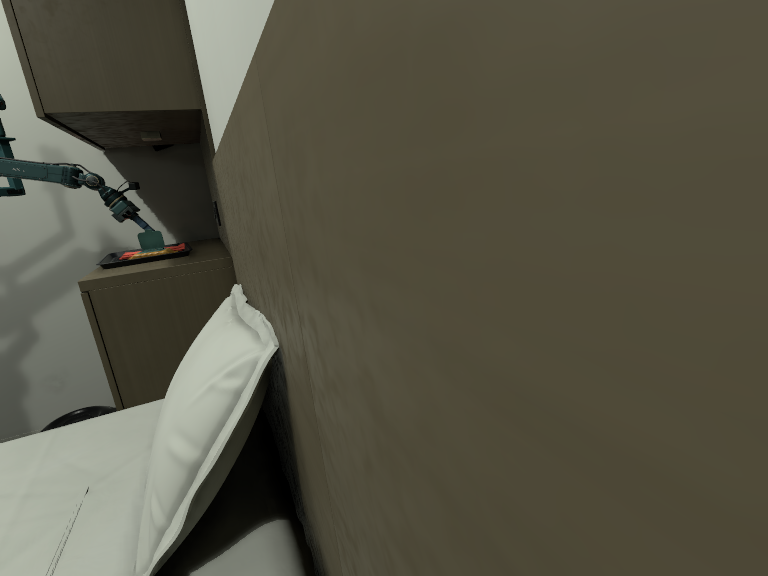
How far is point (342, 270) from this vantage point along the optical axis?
0.725 feet

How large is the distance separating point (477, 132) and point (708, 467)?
0.263 feet

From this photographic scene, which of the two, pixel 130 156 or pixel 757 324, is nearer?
pixel 757 324

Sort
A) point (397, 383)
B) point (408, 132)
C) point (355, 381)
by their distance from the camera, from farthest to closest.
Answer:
point (355, 381) > point (397, 383) > point (408, 132)

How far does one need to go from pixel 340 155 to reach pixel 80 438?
119.7 cm

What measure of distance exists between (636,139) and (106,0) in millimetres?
1424

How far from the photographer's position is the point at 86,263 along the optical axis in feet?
5.743

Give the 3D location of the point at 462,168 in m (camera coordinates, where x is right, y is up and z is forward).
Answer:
(0.021, 0.032, 0.105)

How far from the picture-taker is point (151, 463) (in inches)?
26.82

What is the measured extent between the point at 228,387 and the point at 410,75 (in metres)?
0.578

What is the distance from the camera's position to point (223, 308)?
1012 mm

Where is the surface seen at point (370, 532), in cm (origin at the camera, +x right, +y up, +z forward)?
(-1.0, -17.6, 28.6)

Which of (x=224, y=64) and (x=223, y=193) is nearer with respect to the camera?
(x=224, y=64)

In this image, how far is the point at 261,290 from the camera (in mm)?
644

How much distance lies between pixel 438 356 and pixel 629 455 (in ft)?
0.226

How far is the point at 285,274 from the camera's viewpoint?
39.8 cm

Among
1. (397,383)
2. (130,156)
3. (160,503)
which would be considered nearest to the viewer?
(397,383)

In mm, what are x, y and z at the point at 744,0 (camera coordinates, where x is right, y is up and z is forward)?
(44, 35, 49)

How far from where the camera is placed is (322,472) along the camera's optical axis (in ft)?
1.439

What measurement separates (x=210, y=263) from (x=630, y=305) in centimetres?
132.6

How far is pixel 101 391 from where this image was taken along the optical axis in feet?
6.139

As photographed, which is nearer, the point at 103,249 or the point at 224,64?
the point at 224,64

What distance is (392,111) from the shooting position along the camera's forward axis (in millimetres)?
134
